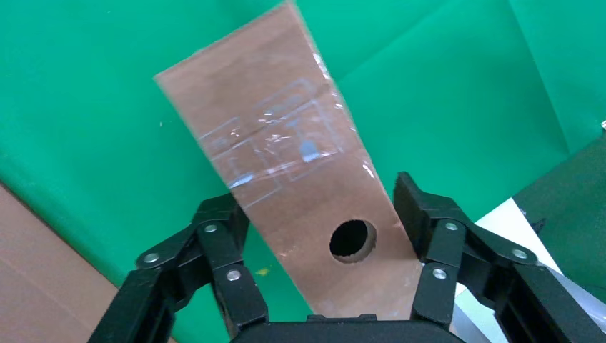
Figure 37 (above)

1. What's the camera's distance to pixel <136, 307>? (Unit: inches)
3.3 inches.
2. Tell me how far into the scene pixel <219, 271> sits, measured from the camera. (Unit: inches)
3.7 inches.
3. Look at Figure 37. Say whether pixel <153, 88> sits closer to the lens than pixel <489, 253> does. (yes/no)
No.
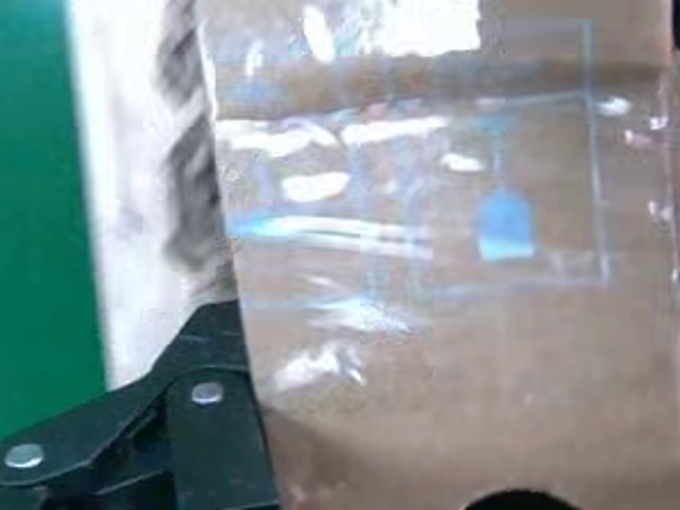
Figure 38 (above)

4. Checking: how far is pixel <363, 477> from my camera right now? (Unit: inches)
4.9 inches.
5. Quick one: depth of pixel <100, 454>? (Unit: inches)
4.5 inches.
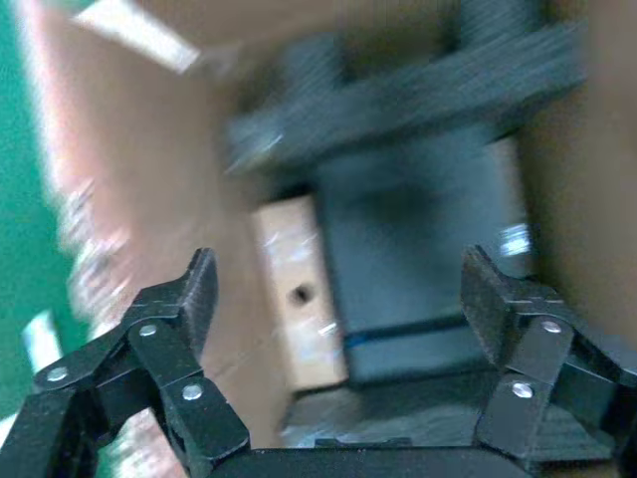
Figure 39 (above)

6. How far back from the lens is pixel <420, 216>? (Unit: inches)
14.0 inches.
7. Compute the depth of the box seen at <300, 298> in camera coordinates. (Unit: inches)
14.0 inches.
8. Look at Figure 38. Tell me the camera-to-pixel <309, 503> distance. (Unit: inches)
5.0 inches.
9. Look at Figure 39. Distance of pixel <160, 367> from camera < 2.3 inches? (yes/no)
No.
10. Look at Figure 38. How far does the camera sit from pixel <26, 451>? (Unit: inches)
4.5 inches.
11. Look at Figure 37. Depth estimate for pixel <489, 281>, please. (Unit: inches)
4.3 inches.
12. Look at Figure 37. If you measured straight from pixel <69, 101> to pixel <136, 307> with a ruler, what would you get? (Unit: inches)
6.8 inches.
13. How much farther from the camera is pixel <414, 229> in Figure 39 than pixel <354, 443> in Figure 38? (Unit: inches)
9.2 inches.
